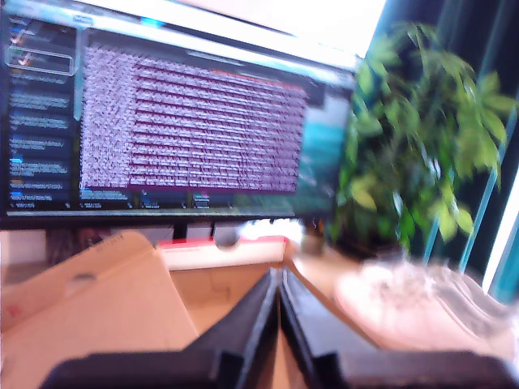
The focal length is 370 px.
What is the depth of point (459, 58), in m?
0.765
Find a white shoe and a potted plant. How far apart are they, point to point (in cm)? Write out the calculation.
White shoe: pixel (397, 318), depth: about 61.1 cm
Potted plant: pixel (426, 127), depth: about 80.7 cm
Offset across the image: about 38.0 cm
Depth offset = 80.7 - 61.1 = 19.6 cm
Distance = sqrt(offset across the image^2 + depth offset^2) = sqrt(38.0^2 + 19.6^2) = 42.8 cm
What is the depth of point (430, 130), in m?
0.808
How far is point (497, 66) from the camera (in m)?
0.764
